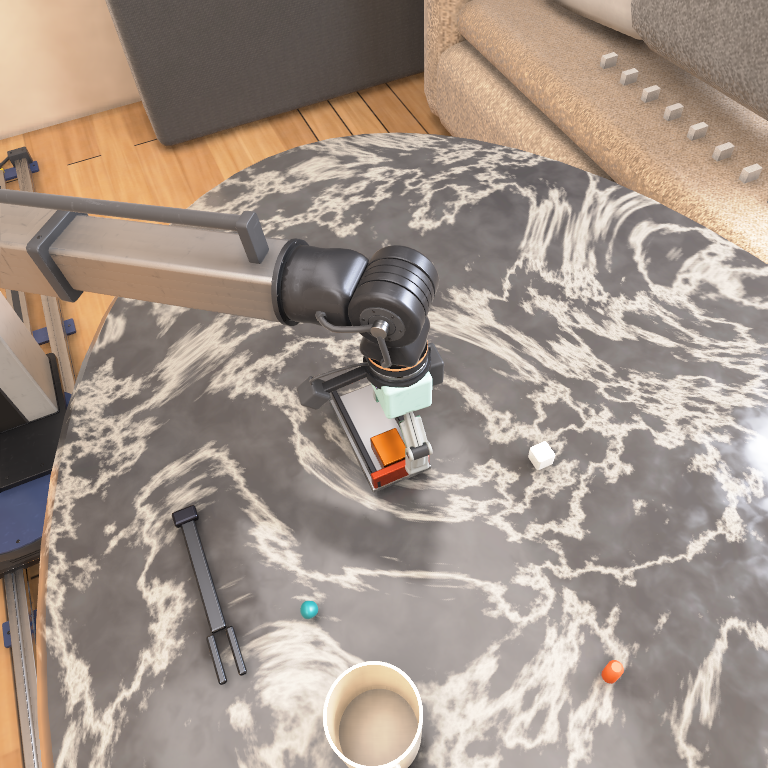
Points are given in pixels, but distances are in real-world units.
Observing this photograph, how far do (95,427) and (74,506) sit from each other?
0.387ft

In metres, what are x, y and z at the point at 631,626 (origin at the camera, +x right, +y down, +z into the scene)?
(0.267, 0.262, 0.745)

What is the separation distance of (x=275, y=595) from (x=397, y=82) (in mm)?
2548

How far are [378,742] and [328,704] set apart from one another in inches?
3.78

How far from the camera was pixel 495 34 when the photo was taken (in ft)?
6.951

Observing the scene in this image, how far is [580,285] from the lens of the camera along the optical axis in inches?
41.05

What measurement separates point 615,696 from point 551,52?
72.78 inches

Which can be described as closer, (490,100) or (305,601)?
(305,601)

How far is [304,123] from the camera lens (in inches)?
106.69

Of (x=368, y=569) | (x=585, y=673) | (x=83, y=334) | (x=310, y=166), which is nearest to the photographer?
(x=585, y=673)

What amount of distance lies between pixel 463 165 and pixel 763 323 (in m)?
0.561

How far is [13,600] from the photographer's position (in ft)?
5.204

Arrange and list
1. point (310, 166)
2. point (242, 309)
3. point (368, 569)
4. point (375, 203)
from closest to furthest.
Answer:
1. point (242, 309)
2. point (368, 569)
3. point (375, 203)
4. point (310, 166)

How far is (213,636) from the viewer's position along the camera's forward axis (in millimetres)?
755

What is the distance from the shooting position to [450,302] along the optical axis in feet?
3.398

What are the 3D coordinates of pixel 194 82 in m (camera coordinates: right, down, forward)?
(-0.685, -1.090, 2.493)

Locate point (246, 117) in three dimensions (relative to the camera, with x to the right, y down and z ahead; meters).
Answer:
(-0.533, -1.034, 2.676)

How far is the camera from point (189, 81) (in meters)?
2.483

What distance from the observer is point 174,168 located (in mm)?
2582

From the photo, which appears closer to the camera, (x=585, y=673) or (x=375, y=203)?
(x=585, y=673)

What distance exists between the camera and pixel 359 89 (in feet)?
9.167

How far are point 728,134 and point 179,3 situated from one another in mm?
1753

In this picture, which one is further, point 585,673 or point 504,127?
point 504,127
